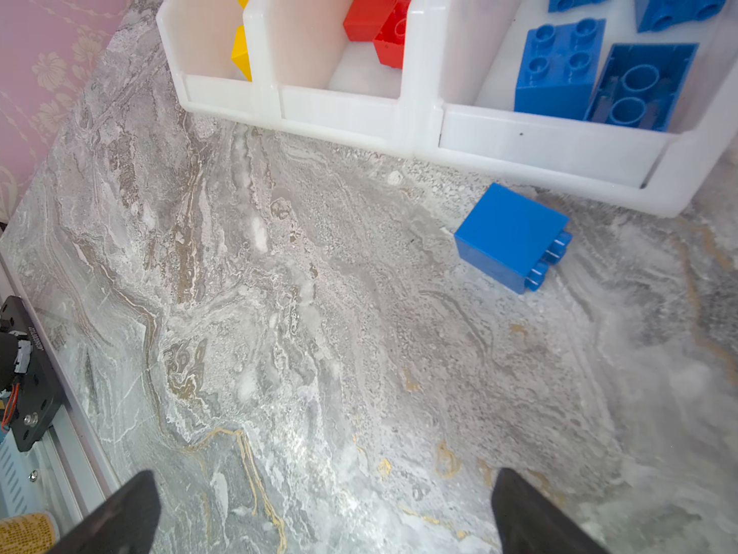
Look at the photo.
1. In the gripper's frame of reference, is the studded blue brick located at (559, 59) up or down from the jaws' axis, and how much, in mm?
up 108
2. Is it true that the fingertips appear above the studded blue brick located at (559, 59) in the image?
no
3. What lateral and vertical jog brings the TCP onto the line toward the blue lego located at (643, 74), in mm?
right 154, up 102
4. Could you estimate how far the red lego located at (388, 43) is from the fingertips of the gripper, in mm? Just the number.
257
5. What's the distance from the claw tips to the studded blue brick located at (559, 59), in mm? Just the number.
202
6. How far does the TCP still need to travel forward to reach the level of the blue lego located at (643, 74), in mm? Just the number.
124
